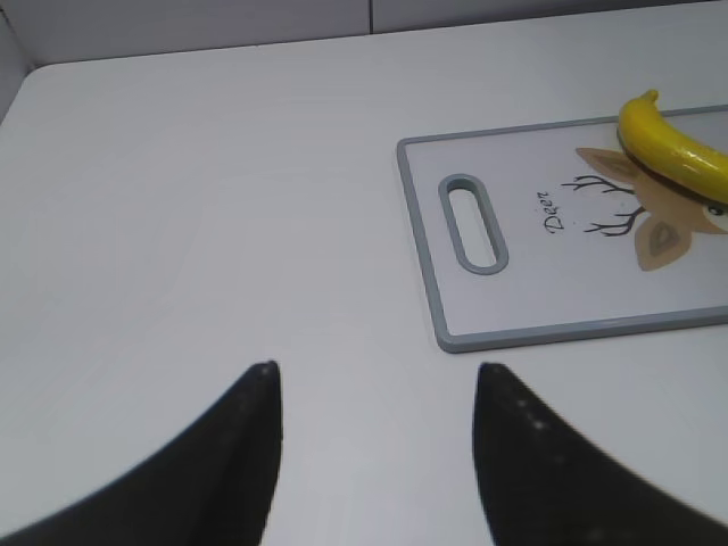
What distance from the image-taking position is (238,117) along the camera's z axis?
0.563m

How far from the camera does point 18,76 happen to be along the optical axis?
61.3 cm

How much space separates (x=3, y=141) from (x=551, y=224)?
1.713 feet

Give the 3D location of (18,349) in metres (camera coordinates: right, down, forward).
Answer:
(-0.246, 0.066, 0.399)

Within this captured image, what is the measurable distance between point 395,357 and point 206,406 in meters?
0.128

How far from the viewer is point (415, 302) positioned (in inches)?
16.19

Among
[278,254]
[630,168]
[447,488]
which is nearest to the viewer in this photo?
[447,488]

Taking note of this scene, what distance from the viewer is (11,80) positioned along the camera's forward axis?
59.8 centimetres

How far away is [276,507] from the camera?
1.062ft

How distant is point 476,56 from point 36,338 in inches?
19.67

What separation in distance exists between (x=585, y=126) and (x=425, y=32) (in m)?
0.234

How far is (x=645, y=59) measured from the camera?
596 millimetres

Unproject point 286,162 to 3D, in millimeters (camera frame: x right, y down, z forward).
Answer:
(-75, -87, 517)

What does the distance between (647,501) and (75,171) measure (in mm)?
553

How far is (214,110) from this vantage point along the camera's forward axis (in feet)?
1.877

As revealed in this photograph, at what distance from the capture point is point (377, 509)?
32.1cm

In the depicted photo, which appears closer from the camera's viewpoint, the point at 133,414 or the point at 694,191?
the point at 133,414

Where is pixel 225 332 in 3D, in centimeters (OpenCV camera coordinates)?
(-10.1, 5.5, 40.1)

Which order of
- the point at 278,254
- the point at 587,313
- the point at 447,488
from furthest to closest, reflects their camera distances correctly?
the point at 278,254
the point at 587,313
the point at 447,488

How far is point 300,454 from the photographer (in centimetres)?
34.2

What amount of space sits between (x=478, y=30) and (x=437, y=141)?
21.6 cm

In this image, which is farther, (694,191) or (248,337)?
(694,191)

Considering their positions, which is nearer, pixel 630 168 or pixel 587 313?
pixel 587 313
